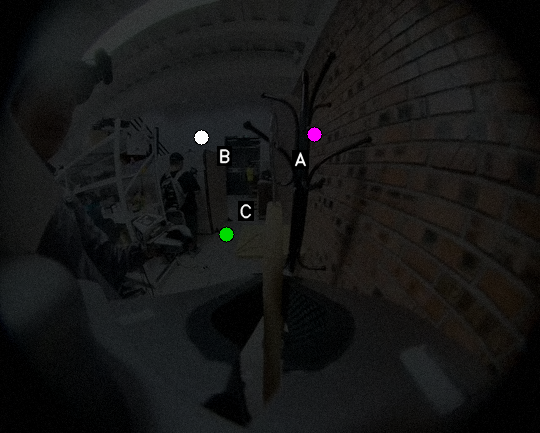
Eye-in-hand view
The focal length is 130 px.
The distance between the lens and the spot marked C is 2.76 m.
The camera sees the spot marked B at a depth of 3.93 m.
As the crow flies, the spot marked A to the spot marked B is 4.80 m.
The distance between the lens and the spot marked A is 0.83 m.
